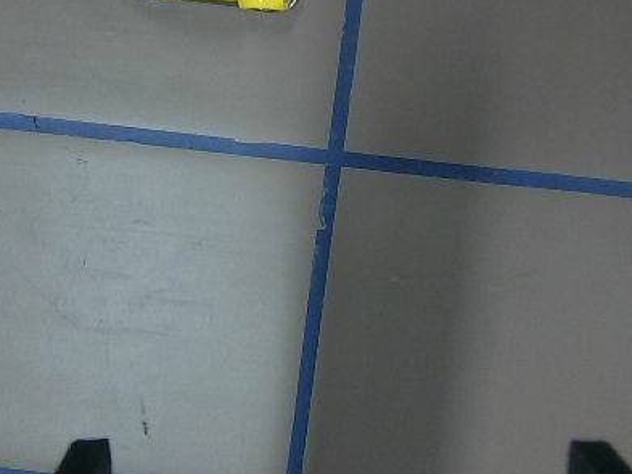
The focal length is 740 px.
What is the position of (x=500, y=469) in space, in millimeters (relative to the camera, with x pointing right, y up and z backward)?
(124, -157, -520)

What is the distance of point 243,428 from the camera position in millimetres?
507

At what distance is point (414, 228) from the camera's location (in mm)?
482

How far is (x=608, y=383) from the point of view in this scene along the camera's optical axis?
0.510 m

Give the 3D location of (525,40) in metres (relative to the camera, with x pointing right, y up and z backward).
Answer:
(0.129, 0.121, -0.459)

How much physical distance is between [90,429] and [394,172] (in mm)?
266

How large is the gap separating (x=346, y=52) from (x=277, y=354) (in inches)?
7.92

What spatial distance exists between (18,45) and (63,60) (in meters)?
0.029

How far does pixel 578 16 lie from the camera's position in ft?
1.500

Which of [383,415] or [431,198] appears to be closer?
[431,198]

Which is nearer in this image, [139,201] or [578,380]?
[139,201]

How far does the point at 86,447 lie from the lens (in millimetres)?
142

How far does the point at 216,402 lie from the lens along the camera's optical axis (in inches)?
19.77

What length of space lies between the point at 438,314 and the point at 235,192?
15.4 centimetres

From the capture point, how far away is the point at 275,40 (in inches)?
17.86

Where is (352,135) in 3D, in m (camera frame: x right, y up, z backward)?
(0.023, 0.064, -0.467)

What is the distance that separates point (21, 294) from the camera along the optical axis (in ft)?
1.578

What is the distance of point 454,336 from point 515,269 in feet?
0.194

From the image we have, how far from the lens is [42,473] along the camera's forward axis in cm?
50.9

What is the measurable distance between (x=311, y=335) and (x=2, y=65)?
0.857ft

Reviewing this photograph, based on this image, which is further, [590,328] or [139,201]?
[590,328]
